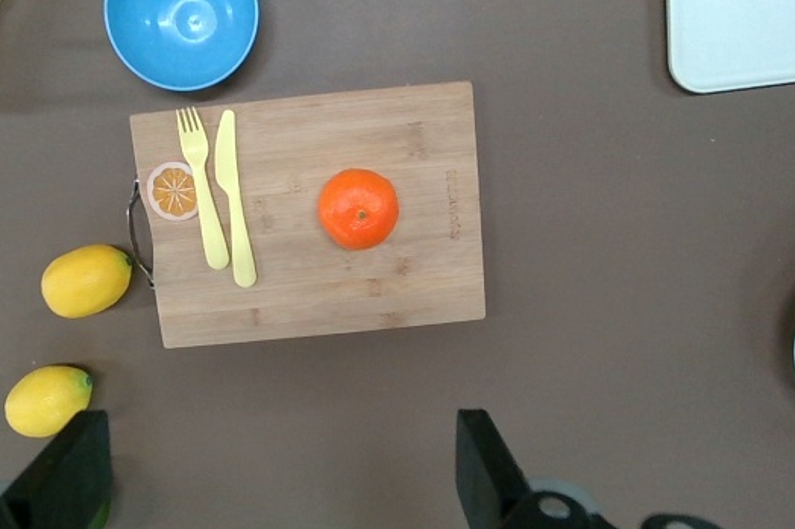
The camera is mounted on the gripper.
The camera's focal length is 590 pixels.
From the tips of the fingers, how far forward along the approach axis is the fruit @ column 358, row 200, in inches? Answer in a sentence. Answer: The remaining forward travel before the fingers are even with the fruit @ column 358, row 200 is 14.2 inches.
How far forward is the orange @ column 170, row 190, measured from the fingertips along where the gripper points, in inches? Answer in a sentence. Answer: The along-axis distance from the fingertips to the orange @ column 170, row 190 works out to 16.2 inches.
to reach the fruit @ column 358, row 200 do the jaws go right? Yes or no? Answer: yes
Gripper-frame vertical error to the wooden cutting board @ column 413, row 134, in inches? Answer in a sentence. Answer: For the arm to point straight at the wooden cutting board @ column 413, row 134, its up/down shift in the gripper's frame is 3.6 inches up.
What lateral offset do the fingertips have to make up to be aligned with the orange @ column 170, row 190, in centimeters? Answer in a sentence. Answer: The lateral move that lines the hand up with the orange @ column 170, row 190 is 13.7 centimeters to the left.
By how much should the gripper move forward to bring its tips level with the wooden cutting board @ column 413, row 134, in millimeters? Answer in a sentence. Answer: The along-axis distance from the fingertips to the wooden cutting board @ column 413, row 134 works out to 413 millimeters.
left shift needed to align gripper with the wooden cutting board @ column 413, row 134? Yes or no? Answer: no
